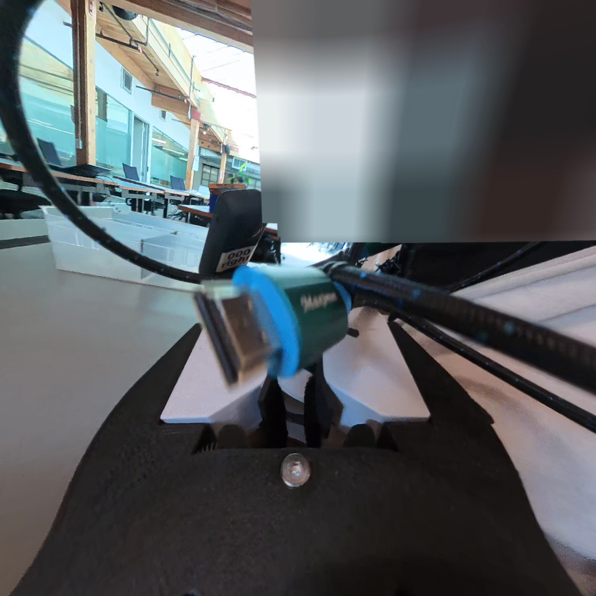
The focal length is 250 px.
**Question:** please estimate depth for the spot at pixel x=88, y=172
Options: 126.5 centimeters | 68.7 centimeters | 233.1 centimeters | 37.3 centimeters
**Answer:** 233.1 centimeters

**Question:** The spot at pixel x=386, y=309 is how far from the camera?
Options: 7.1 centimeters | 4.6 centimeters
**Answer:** 7.1 centimeters

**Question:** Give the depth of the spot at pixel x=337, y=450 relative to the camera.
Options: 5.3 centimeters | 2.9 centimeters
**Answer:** 5.3 centimeters

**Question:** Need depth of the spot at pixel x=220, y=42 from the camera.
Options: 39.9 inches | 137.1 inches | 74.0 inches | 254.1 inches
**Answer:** 137.1 inches

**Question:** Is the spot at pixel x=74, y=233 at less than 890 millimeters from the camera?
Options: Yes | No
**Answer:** Yes

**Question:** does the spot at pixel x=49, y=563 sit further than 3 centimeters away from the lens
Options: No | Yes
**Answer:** Yes

